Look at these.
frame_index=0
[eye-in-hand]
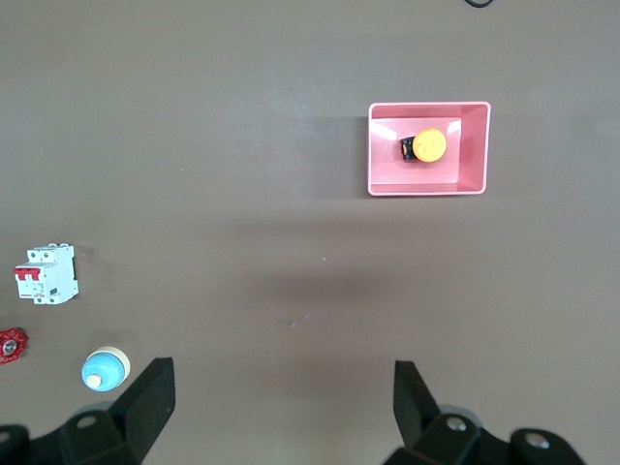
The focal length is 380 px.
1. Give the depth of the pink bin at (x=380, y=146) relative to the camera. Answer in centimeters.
approximately 51.4 centimeters
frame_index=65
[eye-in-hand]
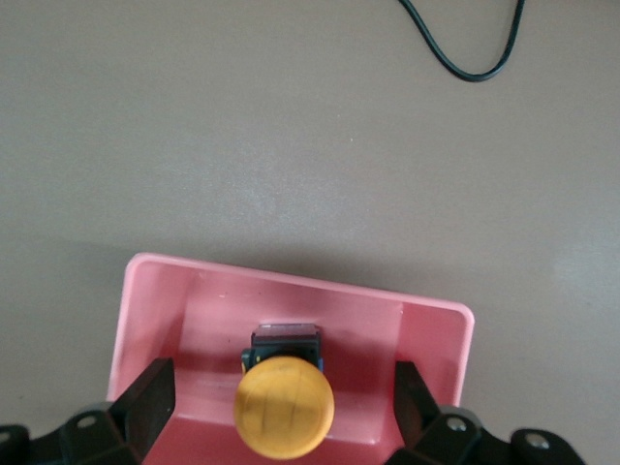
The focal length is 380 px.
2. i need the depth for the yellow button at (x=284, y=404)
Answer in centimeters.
approximately 14.0 centimeters
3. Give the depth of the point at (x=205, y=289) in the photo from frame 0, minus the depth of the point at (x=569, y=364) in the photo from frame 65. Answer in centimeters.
32.1 centimeters
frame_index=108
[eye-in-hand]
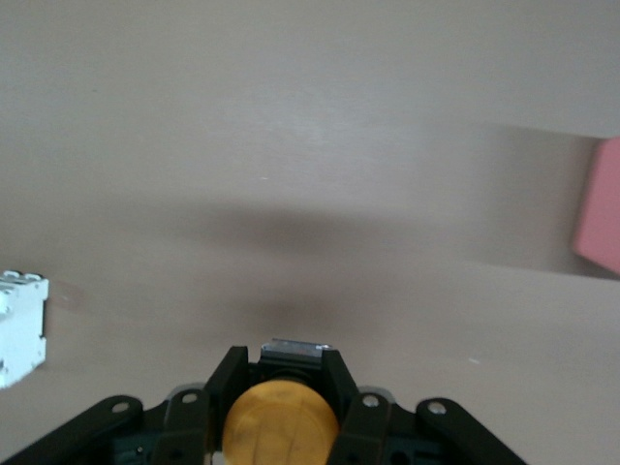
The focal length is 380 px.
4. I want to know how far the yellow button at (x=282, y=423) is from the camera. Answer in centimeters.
approximately 11.9 centimeters
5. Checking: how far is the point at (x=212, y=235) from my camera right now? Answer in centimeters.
approximately 30.2 centimeters
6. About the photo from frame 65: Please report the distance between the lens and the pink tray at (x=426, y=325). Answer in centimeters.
approximately 19.0 centimeters
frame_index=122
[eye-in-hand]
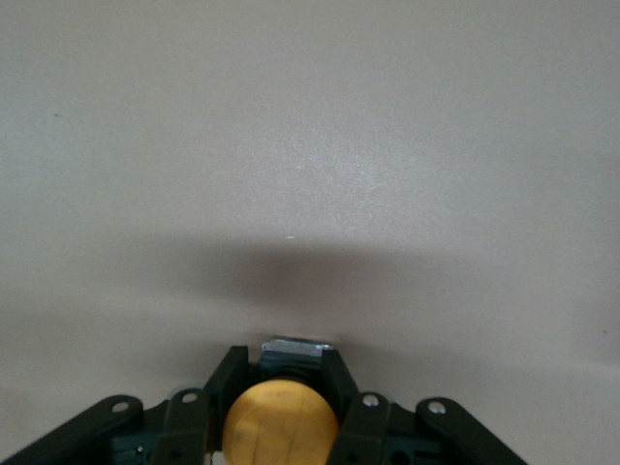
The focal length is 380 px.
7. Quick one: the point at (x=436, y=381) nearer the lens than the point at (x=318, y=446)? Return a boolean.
false
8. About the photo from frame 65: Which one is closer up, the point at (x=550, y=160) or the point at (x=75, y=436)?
the point at (x=75, y=436)
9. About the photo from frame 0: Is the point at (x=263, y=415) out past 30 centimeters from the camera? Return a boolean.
true
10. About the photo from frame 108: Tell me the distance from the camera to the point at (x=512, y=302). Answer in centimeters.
approximately 31.4 centimeters
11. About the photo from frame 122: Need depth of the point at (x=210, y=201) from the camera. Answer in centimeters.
approximately 20.5 centimeters
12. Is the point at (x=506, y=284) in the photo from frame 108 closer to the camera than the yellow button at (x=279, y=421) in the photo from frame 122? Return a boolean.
false
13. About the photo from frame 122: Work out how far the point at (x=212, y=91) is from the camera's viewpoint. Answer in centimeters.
approximately 20.3 centimeters
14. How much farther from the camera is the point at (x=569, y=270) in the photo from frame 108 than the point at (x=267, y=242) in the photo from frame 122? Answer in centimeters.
10.5 centimeters
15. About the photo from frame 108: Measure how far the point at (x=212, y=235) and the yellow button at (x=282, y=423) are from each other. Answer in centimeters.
approximately 20.5 centimeters
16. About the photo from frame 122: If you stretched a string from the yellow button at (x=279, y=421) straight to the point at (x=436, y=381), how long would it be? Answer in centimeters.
approximately 12.1 centimeters
